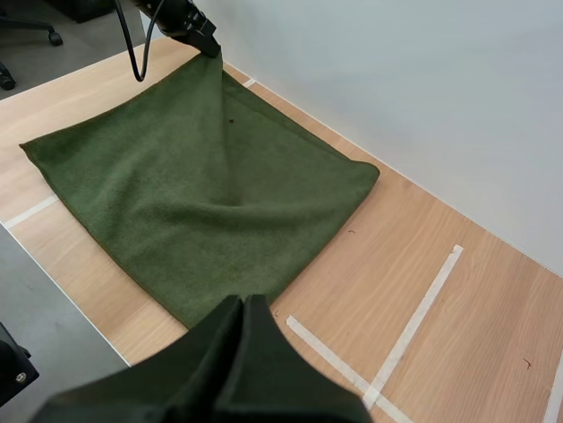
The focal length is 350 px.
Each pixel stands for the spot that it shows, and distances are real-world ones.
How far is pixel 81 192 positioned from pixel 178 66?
312mm

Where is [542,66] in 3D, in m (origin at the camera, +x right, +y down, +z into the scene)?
(0.265, -0.147, 0.346)

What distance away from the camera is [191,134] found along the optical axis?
537 mm

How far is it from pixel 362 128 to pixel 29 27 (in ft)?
6.431

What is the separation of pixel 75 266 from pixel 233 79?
0.402m

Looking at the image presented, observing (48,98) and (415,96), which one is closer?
(415,96)

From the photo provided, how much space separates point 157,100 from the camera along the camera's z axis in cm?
57.3

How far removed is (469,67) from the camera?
391 mm

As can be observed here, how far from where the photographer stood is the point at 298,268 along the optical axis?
16.98 inches

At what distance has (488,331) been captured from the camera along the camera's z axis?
0.414 meters

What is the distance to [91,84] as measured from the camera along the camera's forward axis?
0.586 meters

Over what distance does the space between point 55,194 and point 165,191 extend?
5.53 inches

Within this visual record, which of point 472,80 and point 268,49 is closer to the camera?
point 472,80

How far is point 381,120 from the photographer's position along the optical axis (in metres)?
0.516

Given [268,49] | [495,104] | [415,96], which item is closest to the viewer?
[495,104]

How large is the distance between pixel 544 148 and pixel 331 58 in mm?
297

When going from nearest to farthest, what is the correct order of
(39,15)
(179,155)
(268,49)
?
(179,155) → (268,49) → (39,15)

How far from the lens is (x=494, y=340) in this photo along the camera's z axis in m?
0.408

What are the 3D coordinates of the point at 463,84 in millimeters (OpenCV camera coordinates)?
(216, -151, 407)

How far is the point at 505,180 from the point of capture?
17.47 inches

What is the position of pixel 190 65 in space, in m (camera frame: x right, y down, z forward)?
(-0.161, -0.256, 0.613)

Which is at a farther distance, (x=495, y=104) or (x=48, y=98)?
(x=48, y=98)

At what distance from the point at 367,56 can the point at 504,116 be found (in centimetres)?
18.8
